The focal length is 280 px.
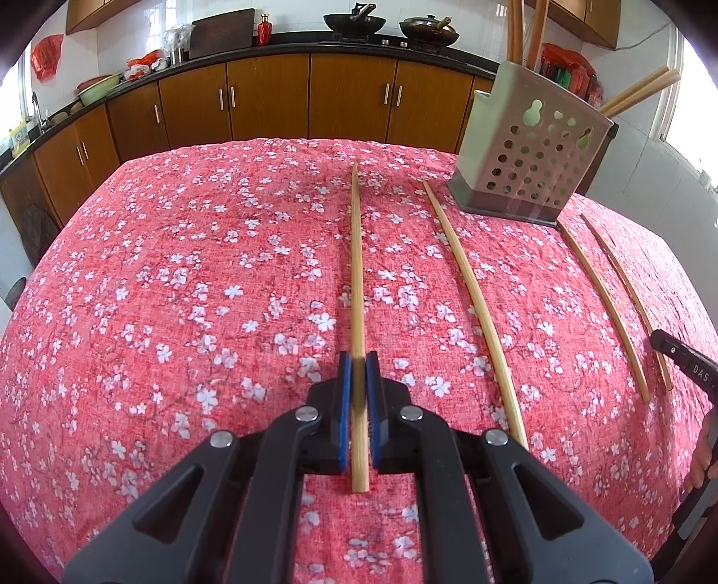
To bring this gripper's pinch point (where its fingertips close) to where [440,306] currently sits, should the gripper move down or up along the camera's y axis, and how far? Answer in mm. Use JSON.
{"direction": "up", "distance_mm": 27}

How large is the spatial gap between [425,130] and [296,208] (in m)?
1.274

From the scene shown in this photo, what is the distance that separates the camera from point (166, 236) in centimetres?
17.8

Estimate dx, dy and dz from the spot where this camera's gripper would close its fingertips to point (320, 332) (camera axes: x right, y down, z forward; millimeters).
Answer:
(-20, -14, 11)

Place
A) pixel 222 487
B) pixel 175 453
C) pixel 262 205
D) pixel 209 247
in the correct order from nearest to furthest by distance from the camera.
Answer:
pixel 222 487 → pixel 175 453 → pixel 209 247 → pixel 262 205

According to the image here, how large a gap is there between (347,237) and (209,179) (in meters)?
0.167

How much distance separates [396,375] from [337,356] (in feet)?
0.100

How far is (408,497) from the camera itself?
9.3 cm

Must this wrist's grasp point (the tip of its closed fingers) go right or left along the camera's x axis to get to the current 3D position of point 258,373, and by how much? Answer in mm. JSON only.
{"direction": "left", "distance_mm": 48}

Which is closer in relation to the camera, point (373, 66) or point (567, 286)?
point (567, 286)

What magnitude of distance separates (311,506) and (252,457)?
4.7 cm

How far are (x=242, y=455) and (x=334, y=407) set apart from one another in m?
0.033

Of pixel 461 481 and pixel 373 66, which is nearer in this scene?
pixel 461 481

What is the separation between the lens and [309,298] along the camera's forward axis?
0.154 meters

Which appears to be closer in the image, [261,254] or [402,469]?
[402,469]

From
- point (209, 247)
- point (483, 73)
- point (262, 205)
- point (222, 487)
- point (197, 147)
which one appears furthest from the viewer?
point (483, 73)

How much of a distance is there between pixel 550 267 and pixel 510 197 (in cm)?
7.6

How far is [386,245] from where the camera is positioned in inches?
7.46

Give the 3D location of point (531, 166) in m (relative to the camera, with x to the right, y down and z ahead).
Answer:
(0.155, -0.113, 0.192)

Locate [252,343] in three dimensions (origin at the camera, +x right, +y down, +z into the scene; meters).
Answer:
(-0.054, 0.026, 0.133)

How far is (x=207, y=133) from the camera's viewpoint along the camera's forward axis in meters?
1.053

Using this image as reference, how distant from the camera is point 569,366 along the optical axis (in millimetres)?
138

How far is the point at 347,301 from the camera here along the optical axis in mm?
156

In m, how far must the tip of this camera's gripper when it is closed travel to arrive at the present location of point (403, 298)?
0.052

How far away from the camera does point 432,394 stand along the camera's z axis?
0.126 m

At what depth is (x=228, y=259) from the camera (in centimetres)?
16.8

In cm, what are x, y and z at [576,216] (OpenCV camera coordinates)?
(30.2, -10.7, 28.2)
